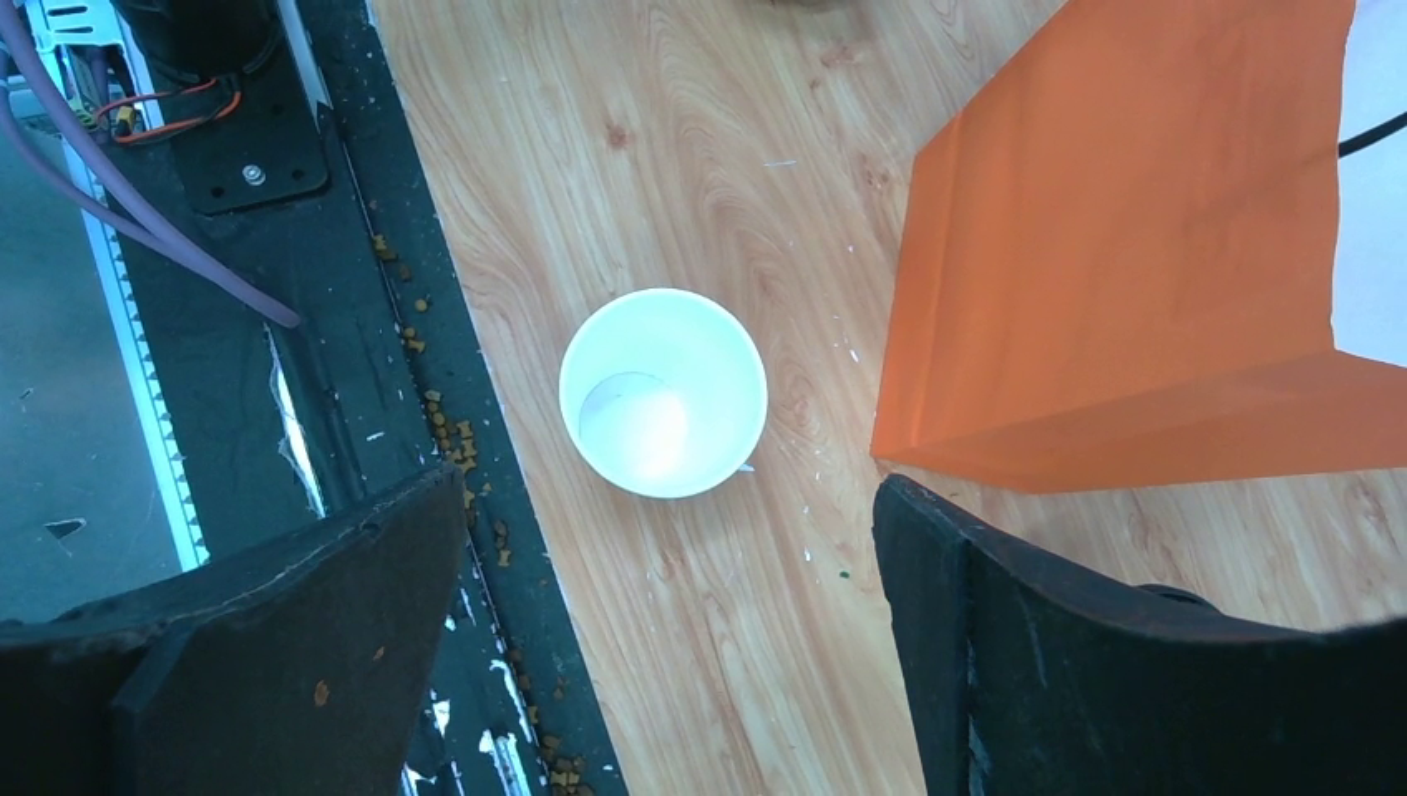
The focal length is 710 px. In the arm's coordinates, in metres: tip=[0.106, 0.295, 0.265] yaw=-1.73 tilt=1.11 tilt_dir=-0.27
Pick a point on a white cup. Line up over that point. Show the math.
White cup: at (661, 388)
Where the gripper would land: (585, 524)
Offset right in the picture: about 0.040 m
Offset up in the picture: about 0.076 m
Picture right, in the arm's axes = (cos(yaw), sin(yaw)) = (cos(-1.73), sin(-1.73)) = (-0.159, -0.987)
Picture up, in the arm's axes = (-sin(yaw), cos(yaw)) = (0.987, -0.159)
Move = offset right * picture right + offset up * picture up = 0.040 * (-0.159, -0.987) + 0.076 * (0.987, -0.159) = (0.069, -0.052) m
Target = tip + move = (0.106, 0.295) + (0.069, -0.052) = (0.175, 0.243) m
Length of the move = sqrt(0.069^2 + (-0.052)^2) = 0.086 m
Lined up already (within 0.02 m)? 0.086 >= 0.02, so no
